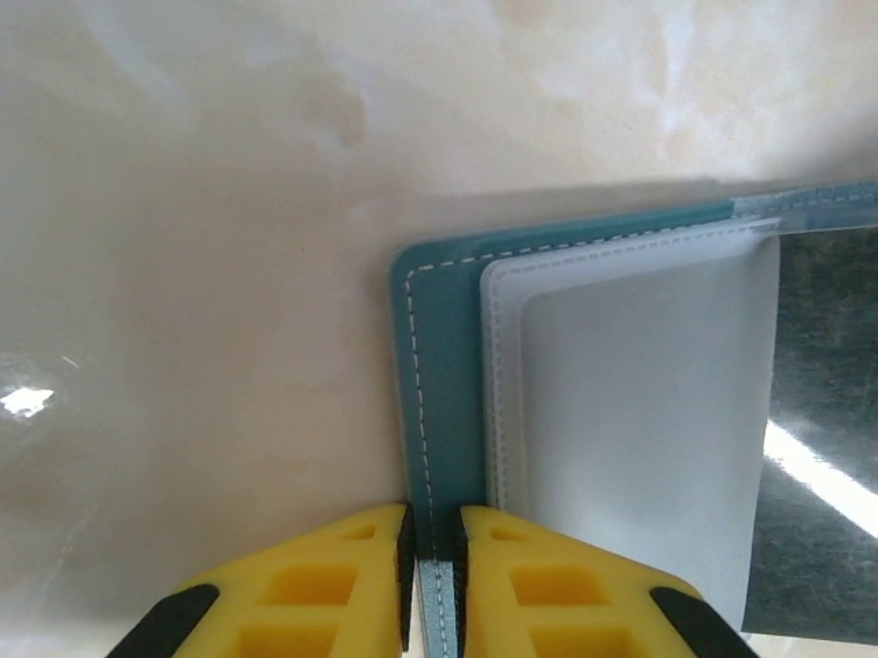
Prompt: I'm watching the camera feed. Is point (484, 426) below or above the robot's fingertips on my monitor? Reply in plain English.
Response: In the shot, point (484, 426) is above the robot's fingertips.

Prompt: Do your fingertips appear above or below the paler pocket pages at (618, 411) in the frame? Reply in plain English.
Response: In the frame, the fingertips are below the paler pocket pages at (618, 411).

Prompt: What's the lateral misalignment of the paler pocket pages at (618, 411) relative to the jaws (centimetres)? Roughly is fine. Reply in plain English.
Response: About 3 centimeters to the right, I think.

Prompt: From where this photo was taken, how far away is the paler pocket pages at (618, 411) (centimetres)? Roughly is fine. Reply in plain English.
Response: That's 9 centimeters.

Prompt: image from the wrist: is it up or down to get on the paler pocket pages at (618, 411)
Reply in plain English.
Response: Nudge it up.

